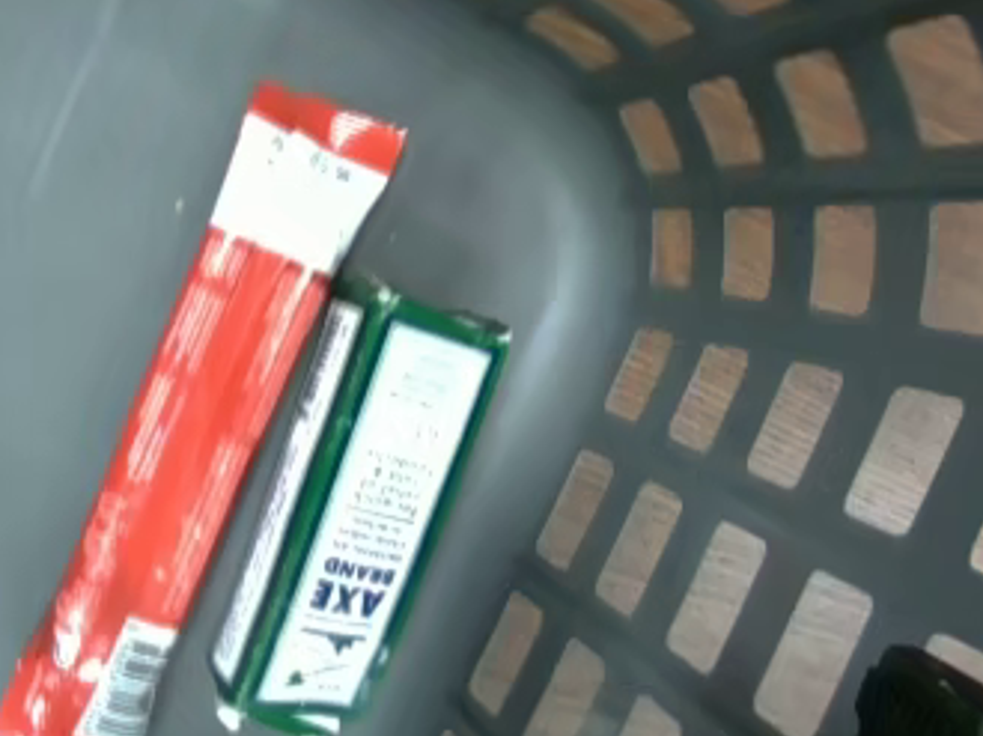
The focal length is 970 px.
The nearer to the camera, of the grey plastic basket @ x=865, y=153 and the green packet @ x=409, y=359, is the grey plastic basket.
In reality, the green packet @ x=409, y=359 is 3.6 centimeters wide.
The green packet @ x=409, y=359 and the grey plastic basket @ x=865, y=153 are 9.1 centimeters apart.
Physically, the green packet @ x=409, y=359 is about 9.5 centimeters in length.
